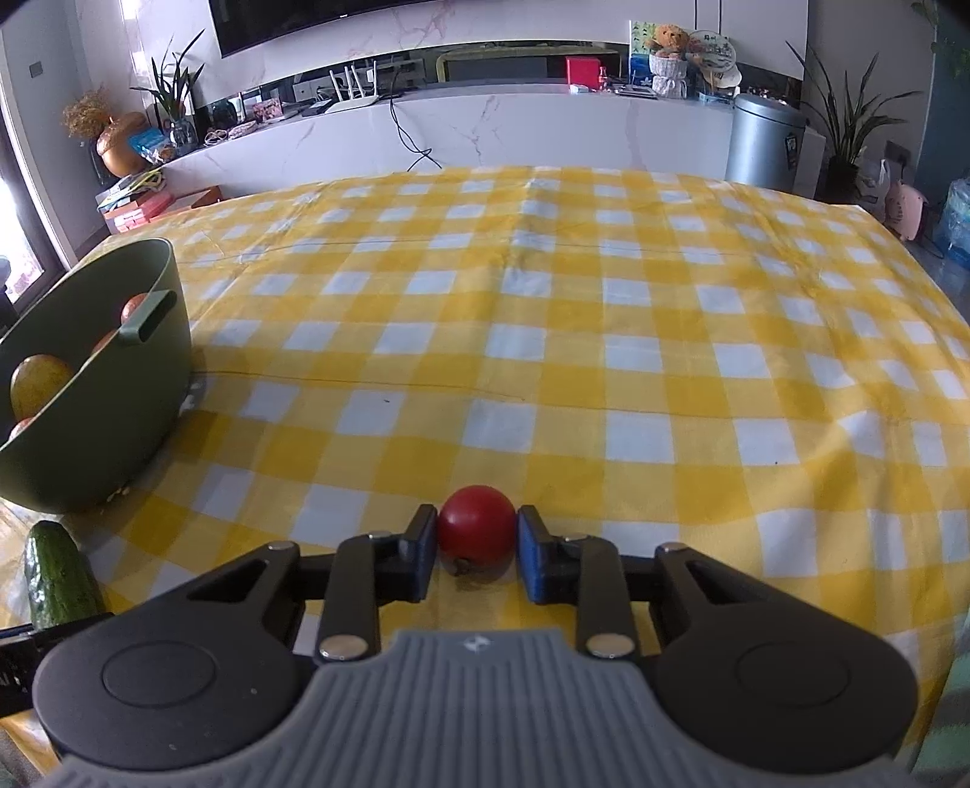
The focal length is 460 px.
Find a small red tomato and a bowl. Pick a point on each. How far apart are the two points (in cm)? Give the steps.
Small red tomato: pixel (476, 520), depth ≈ 13.6 cm
Bowl: pixel (109, 419), depth ≈ 15.7 cm
Gap across the image ≈ 17.0 cm
Depth gap = 15.7 - 13.6 = 2.1 cm
Straight-line distance = √(gap across the image² + depth gap²) = √(17.0² + 2.1²) = 17.1 cm
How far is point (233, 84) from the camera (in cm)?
143.4
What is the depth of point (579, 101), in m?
1.231
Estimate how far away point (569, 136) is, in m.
1.332
